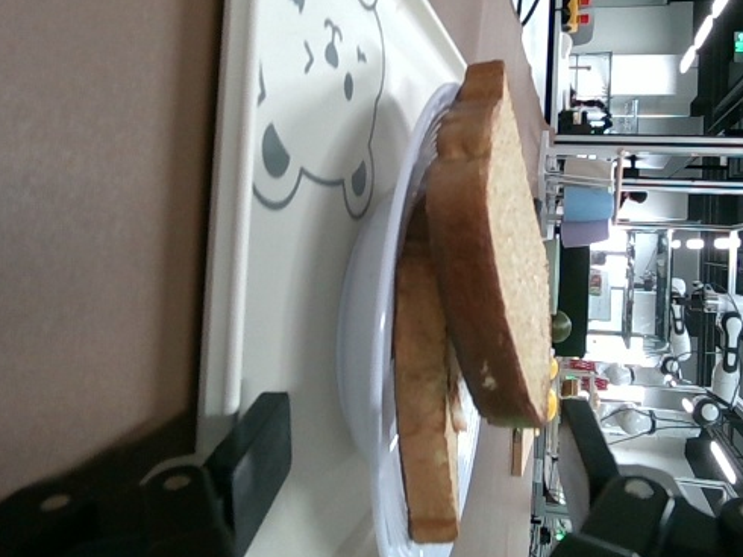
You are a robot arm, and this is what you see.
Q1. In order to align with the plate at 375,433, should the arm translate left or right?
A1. left

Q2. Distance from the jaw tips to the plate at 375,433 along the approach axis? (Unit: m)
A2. 0.014

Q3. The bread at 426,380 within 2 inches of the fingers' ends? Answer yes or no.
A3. yes

